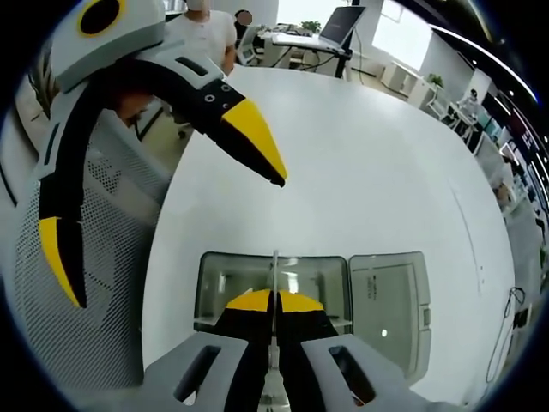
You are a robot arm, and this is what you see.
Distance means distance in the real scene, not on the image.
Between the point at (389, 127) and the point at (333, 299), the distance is 42.6 centimeters.
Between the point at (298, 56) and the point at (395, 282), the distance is 408.6 centimeters.
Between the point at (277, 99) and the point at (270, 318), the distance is 40.5 centimeters.
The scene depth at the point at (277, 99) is 34.9 centimeters.
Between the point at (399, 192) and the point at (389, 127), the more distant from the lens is the point at (389, 127).
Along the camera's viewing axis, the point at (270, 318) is 7.5 centimeters out.
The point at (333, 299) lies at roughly 14.7 centimeters from the camera.
